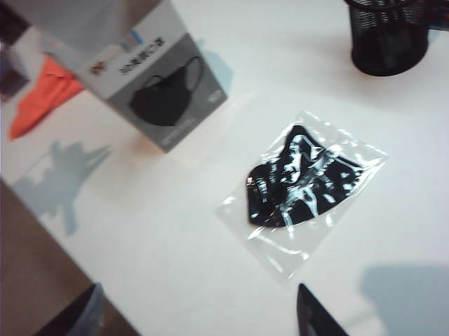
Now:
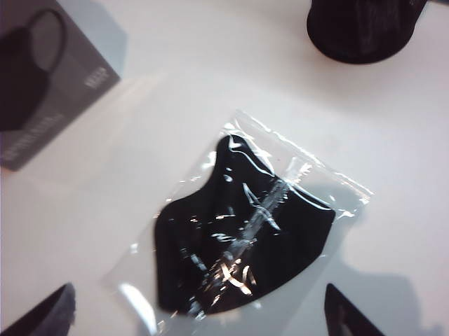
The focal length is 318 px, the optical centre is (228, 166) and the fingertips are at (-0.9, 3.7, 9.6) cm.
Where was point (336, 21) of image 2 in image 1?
[367, 49]
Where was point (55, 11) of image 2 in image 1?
[199, 58]
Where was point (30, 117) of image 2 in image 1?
[179, 118]
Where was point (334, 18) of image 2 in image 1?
[366, 48]
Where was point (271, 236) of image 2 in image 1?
[319, 184]
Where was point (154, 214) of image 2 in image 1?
[247, 173]
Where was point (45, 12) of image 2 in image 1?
[194, 58]
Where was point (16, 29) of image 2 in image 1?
[180, 67]
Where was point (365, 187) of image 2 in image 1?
[385, 153]
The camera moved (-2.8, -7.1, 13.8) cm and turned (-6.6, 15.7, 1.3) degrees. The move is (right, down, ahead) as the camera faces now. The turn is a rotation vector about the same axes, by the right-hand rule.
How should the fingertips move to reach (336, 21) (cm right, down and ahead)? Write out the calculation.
In image 1: (367, 49)
Lens distortion: small
With the camera's turn undone = (367, 49) rotated by (6.6, -15.7, -1.3) degrees = (273, 14)
Shift in x = 273 − 336 = -63 px
Pixels from centre = 273 − 228 = 45 px
Depth = (focal length × move right − pixels from centre × move ahead) / shift = (318 × (-2.8) − 45 × 13.8) / (-63) = (-890.4 − 621) / (-63) = -1511.4 / (-63) = 24.0 cm
Right of the camera = (x − centre x) × depth / focal length = (336 − 228) × 24.0 / 318 = 8.2 cm
Down from the camera = (y − centre y) × depth / focal length = (21 − 166) × 24.0 / 318 = -10.9 cm
From the fingertips = (right, down, depth) − fingertips = (8.2, -10.9, 24.0) − (-0.9, 3.7, 9.6) = (9.1, -14.6, 14.4) cm
Between the fingers? no
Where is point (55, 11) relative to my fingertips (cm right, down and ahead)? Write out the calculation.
In image 1: (199, 58)
Lens distortion: small
With the camera's turn undone = (199, 58) rotated by (6.6, -15.7, -1.3) degrees = (99, 8)
Shift in x = 99 − 55 = 44 px
Pixels from centre = 99 − 228 = -129 px
Depth = (focal length × move right − pixels from centre × move ahead) / shift = (318 × (-2.8) − (-129) × 13.8) / 44 = (-890.4 − (-1780.2)) / 44 = 889.8 / 44 = 20.2 cm
Right of the camera = (x − centre x) × depth / focal length = (55 − 228) × 20.2 / 318 = -11.0 cm
Down from the camera = (y − centre y) × depth / focal length = (11 − 166) × 20.2 / 318 = -9.8 cm
From the fingertips = (right, down, depth) − fingertips = (-11.0, -9.8, 20.2) − (-0.9, 3.7, 9.6) = (-10.1, -13.5, 10.6) cm
Between the fingers? no
